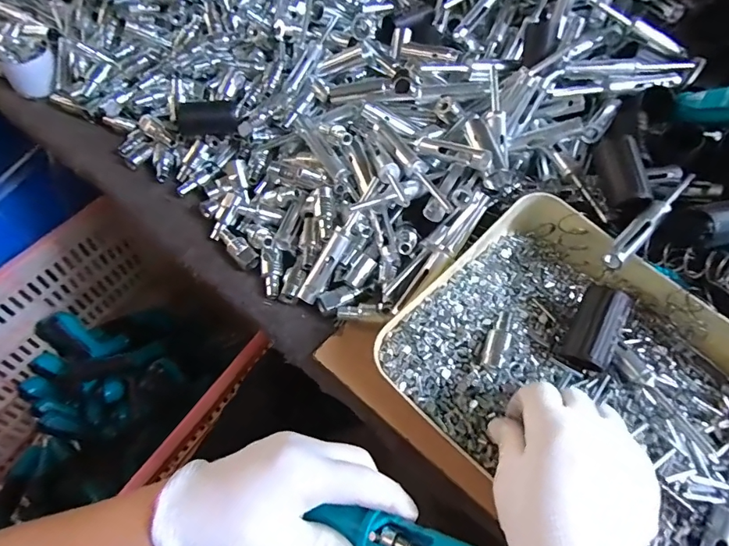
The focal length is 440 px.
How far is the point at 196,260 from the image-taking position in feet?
1.52

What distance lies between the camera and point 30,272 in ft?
2.43

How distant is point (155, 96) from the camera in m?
0.53

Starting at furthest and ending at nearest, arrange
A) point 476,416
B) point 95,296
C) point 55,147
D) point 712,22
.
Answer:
point 95,296 → point 55,147 → point 712,22 → point 476,416

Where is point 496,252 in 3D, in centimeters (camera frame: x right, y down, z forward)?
(12.3, -1.9, 41.1)

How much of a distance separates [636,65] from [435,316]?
34.8 cm

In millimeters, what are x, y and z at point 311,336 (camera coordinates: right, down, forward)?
(-49, 59, 407)

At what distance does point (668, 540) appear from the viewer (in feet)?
0.97

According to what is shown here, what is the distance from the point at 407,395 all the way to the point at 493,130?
0.851ft

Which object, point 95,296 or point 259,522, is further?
point 95,296

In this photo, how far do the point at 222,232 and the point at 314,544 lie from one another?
30.8 centimetres

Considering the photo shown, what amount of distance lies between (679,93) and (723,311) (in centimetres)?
21.8

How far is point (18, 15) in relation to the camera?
61.1 centimetres

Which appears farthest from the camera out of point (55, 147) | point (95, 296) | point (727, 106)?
point (95, 296)

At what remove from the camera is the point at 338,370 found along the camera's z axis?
1.272ft

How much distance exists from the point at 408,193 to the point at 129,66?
0.41 m

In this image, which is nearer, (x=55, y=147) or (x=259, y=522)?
(x=259, y=522)

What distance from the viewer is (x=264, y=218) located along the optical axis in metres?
0.47

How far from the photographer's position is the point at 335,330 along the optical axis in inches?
16.21

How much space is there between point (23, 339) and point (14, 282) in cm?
13.1

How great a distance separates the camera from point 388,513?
26.8cm

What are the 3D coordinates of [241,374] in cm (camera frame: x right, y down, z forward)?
(-17.4, 14.3, 62.2)

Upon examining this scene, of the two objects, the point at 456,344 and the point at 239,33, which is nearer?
the point at 456,344
